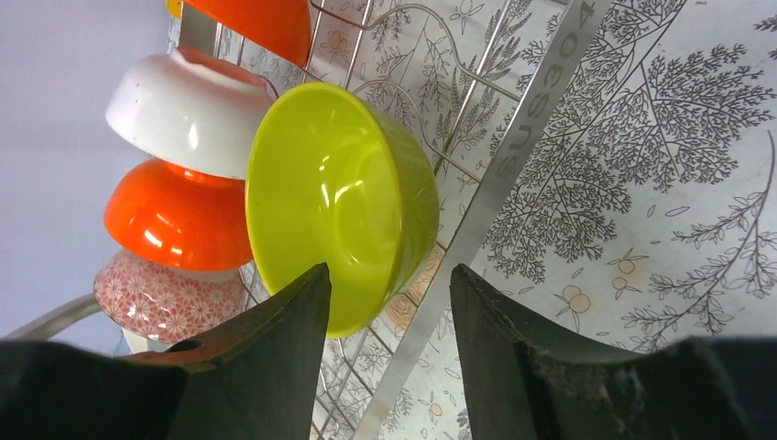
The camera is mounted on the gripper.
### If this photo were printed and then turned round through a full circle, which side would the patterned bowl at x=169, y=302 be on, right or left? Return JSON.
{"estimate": "left"}

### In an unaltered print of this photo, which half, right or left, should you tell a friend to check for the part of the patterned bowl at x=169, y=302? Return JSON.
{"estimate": "left"}

